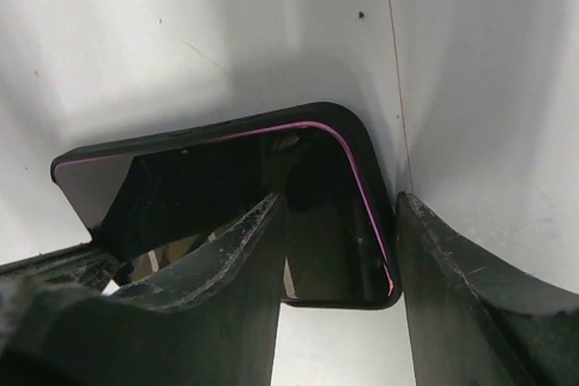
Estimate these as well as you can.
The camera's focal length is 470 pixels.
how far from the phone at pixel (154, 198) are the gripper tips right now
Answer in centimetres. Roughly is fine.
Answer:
8
